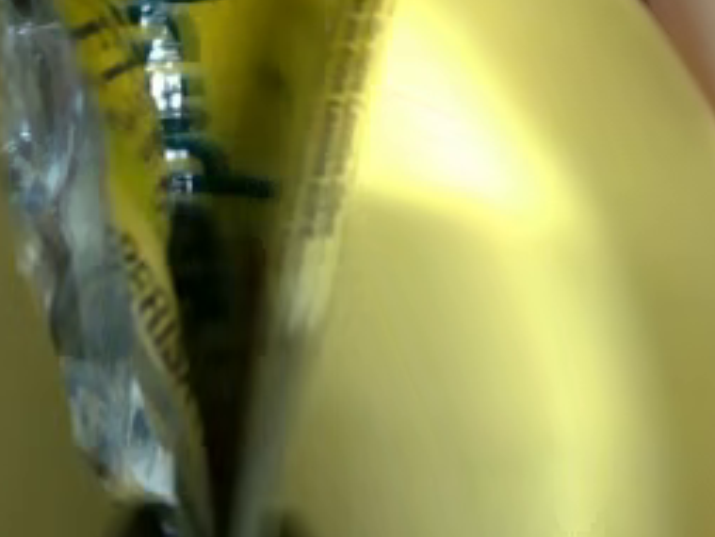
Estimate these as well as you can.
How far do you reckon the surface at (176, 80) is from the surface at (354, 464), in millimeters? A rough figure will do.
46 millimetres
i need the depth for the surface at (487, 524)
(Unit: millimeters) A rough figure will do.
103 millimetres
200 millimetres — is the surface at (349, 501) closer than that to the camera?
yes
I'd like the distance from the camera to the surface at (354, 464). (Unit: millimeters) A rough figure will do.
104 millimetres
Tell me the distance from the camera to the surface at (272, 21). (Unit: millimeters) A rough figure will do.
98 millimetres
